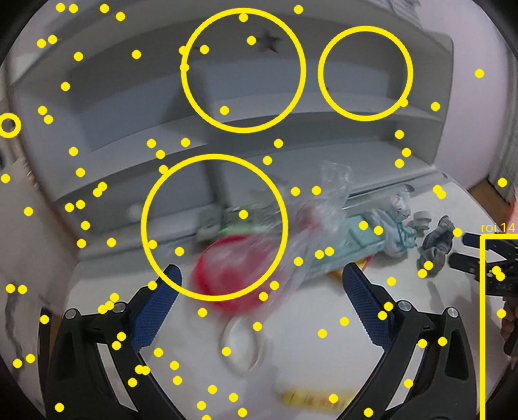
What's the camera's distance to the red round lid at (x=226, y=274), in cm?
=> 17.0 centimeters
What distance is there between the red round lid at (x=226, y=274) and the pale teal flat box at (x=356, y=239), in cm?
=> 13.0 centimeters
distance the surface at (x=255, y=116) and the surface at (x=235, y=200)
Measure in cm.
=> 12.0 centimeters
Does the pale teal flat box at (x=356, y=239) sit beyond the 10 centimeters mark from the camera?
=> yes
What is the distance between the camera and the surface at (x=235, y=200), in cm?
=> 26.9 centimeters
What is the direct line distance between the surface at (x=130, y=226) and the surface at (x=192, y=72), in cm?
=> 24.7 centimeters
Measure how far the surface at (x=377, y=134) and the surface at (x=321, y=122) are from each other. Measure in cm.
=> 17.4 centimeters
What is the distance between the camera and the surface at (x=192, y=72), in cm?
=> 23.4 centimeters
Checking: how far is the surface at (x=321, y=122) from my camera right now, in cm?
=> 34.9 centimeters
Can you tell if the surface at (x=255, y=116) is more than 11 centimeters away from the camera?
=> yes
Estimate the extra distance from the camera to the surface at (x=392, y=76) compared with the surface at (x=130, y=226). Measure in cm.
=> 6.0 centimeters
